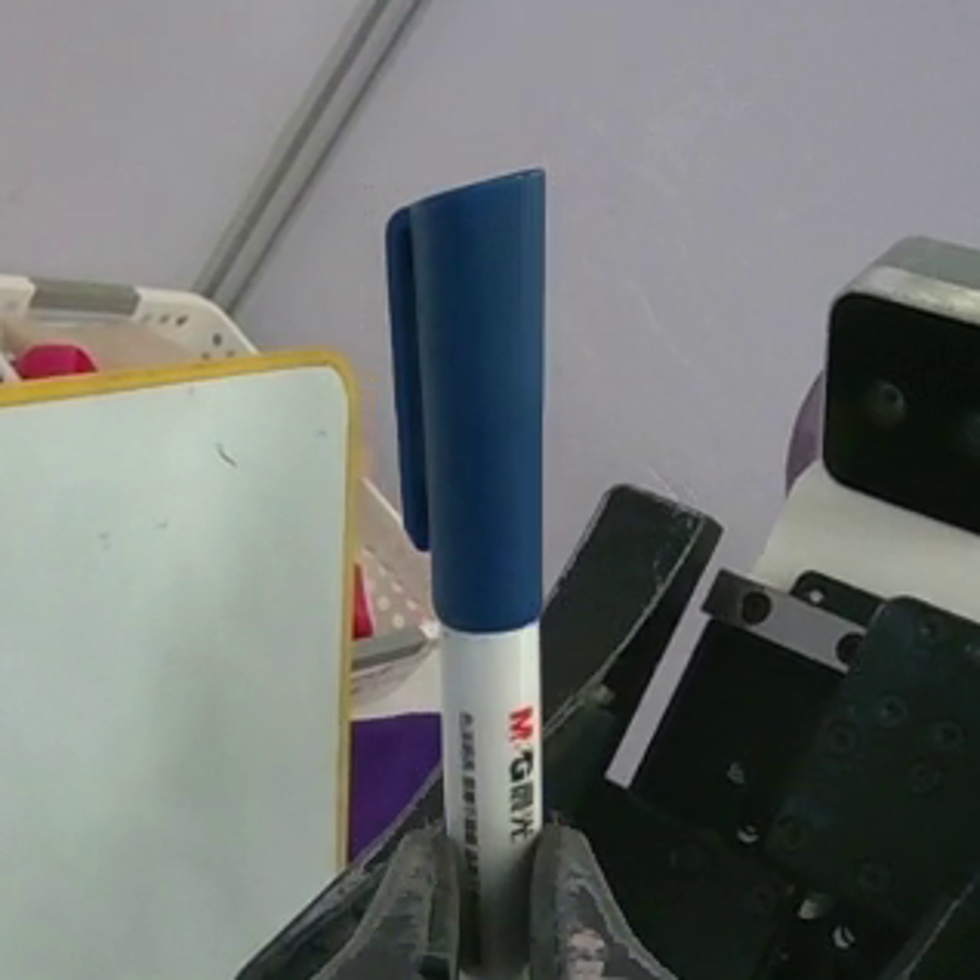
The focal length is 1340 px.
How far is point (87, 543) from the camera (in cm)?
41.1
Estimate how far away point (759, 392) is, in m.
0.852
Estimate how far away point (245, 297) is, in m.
1.024
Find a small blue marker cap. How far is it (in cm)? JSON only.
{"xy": [469, 232], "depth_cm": 11.4}
